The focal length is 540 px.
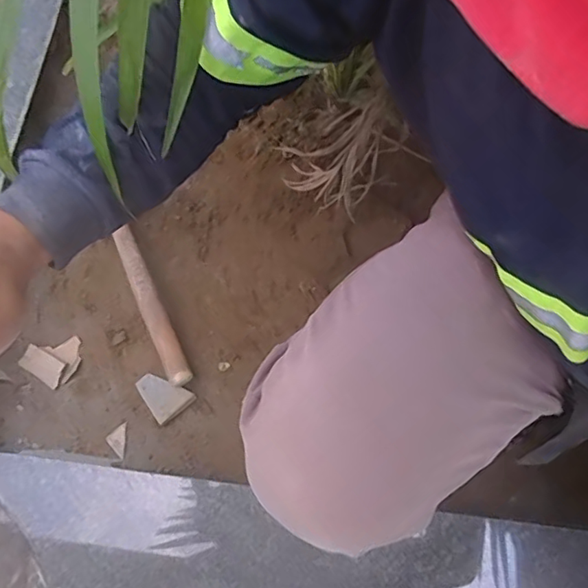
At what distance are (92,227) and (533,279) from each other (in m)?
0.279

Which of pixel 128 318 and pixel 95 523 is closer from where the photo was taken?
pixel 95 523

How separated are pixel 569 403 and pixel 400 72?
0.290 m

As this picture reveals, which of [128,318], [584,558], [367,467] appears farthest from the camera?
[128,318]

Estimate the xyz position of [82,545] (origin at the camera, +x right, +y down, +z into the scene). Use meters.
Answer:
(-0.229, 0.271, 0.589)

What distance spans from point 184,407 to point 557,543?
46.7 cm

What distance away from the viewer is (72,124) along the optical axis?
35.7cm

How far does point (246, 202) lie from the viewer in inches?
32.58

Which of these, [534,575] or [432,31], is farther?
[534,575]

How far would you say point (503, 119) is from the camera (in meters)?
0.256

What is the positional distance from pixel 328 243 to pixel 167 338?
0.253 meters

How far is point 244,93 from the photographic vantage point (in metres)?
0.394

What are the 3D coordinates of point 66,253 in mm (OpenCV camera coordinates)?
(-150, -27, 360)

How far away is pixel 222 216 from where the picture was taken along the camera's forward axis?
0.838 metres

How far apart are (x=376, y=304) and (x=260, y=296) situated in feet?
1.397

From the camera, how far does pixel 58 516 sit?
598mm

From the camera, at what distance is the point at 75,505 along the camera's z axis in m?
0.600

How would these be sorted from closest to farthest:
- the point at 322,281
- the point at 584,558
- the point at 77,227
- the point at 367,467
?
the point at 367,467 → the point at 77,227 → the point at 584,558 → the point at 322,281

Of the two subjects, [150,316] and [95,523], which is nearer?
[95,523]

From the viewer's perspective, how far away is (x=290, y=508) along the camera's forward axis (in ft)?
0.982

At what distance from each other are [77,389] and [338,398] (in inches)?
22.82

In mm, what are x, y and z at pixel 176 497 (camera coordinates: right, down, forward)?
(-129, 222, 595)

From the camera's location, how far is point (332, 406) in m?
0.311
